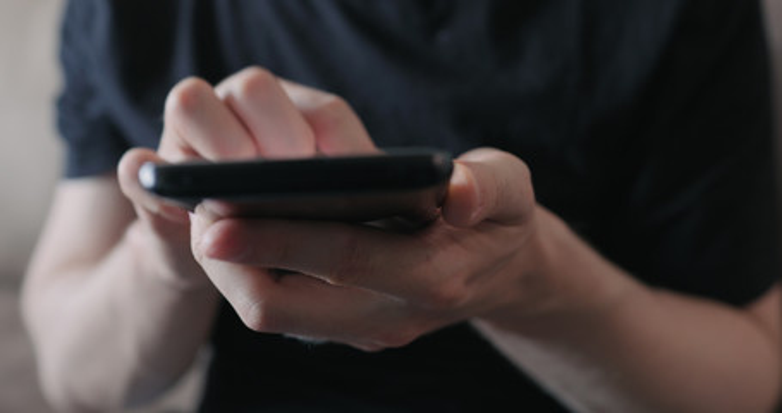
[INFO] depth of the black smartphone at pixel (311,186): 26.4 centimeters
